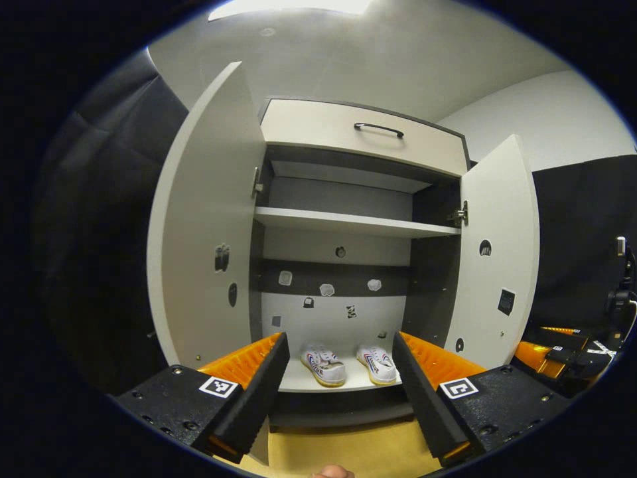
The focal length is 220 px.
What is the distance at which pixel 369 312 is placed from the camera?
65.9 centimetres

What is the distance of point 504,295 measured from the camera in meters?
0.257

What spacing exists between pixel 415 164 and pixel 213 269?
1.515 ft

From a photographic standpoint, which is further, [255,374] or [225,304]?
[225,304]

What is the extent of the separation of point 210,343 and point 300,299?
0.462 meters

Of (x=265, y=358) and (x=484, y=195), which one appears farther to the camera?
(x=484, y=195)

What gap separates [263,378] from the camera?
85 millimetres

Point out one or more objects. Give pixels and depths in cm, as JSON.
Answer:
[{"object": "shoe cabinet", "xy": [359, 137], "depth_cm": 41.3}]

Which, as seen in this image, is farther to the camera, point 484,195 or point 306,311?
point 306,311

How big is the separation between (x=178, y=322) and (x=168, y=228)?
85 mm

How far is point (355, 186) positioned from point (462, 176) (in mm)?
347

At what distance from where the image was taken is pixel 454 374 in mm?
68

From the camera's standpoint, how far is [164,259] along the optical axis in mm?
126

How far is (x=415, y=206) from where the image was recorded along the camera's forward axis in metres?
0.658

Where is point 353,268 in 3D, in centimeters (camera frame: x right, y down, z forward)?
(11.0, 10.6, 65.1)

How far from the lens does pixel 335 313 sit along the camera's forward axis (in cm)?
65.1

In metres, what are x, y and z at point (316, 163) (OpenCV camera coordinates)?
(-0.008, -0.210, 0.492)

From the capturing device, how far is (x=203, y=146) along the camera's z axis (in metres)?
0.157
